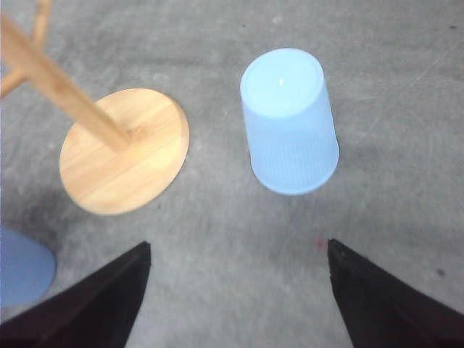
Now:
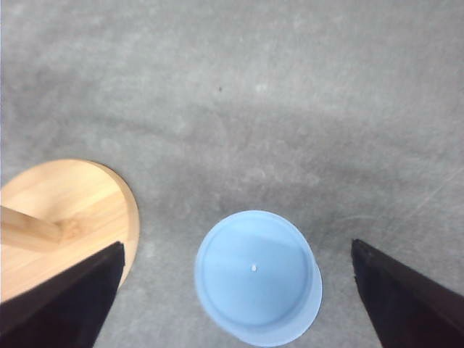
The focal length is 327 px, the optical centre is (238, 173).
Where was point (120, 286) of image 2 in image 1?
[179, 171]
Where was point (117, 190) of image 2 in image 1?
[169, 103]
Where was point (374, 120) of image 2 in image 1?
[371, 29]
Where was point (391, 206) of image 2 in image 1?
[389, 88]
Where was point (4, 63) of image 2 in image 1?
[71, 33]
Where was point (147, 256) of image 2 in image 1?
[197, 148]
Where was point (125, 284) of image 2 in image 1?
[182, 169]
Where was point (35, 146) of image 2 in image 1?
[102, 86]
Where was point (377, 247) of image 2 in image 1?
[379, 118]
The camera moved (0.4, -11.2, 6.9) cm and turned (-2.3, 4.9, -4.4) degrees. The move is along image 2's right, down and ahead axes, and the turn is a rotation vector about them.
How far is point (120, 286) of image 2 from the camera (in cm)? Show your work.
Same point in image 1: (179, 171)
Lens distortion: small
Corrected for the turn = (179, 171) rotated by (2.3, -4.9, 4.4) degrees = (150, 152)
Disparity in y = 152 - 286 = -134 px
Pixels from centre = 152 - 173 = -21 px
Depth = (focal length · move down - pixels from centre · move ahead) / disparity = (327 · (-11.2) - (-21) · 6.9) / (-134) = (-3662.4 - (-144.9)) / (-134) = -3517.5 / (-134) = 26.2 cm
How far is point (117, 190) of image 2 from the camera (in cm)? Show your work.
Same point in image 1: (169, 103)
Lens distortion: small
Corrected for the turn = (169, 103) rotated by (2.3, -4.9, 4.4) degrees = (145, 81)
Disparity in y = 81 - 190 = -109 px
Pixels from centre = 81 - 173 = -92 px
Depth = (focal length · move down - pixels from centre · move ahead) / disparity = (327 · (-11.2) - (-92) · 6.9) / (-109) = (-3662.4 - (-634.8)) / (-109) = -3027.6 / (-109) = 27.8 cm
